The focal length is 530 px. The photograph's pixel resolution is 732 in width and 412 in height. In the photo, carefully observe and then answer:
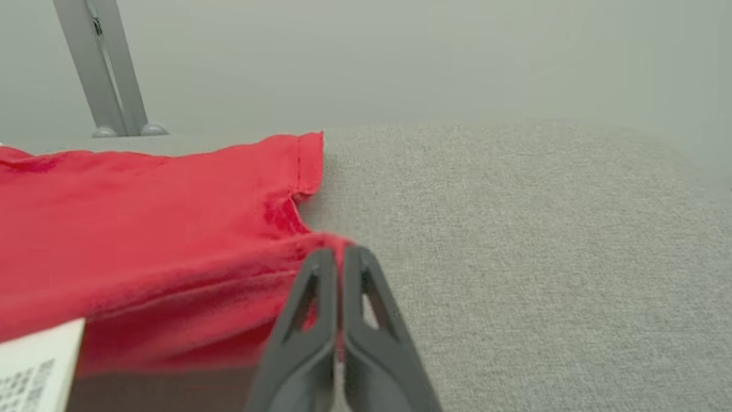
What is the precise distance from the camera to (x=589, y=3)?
709 millimetres

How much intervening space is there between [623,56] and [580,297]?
592 millimetres

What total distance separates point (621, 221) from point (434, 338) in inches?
6.30

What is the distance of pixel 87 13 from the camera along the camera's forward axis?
657 millimetres

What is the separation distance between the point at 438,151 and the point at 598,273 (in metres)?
0.156

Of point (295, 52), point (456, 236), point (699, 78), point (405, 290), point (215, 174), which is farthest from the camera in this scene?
point (699, 78)

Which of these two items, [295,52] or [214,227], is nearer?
[214,227]

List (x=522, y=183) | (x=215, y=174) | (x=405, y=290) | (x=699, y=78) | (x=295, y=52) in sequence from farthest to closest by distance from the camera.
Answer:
(x=699, y=78)
(x=295, y=52)
(x=522, y=183)
(x=215, y=174)
(x=405, y=290)

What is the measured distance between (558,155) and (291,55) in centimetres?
42.3

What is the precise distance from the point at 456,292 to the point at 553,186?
0.441 ft

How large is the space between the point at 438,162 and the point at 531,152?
7.5 cm

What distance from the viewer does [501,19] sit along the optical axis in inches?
28.01

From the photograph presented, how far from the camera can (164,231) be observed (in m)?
0.281

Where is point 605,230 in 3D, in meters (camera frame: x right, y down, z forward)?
(0.143, 0.015, 0.325)

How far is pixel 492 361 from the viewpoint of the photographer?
239 millimetres

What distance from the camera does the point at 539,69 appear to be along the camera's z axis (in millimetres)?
753

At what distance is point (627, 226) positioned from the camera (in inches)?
13.02

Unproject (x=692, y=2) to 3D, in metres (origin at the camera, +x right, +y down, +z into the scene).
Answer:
(0.423, -0.265, 0.718)

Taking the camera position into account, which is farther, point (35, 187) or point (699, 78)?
point (699, 78)

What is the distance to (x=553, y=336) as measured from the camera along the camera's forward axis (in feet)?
0.827

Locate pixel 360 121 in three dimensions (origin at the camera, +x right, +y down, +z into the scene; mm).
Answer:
(-8, -121, 772)

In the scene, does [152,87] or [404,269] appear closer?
[404,269]

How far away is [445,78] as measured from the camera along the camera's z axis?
74.9 centimetres
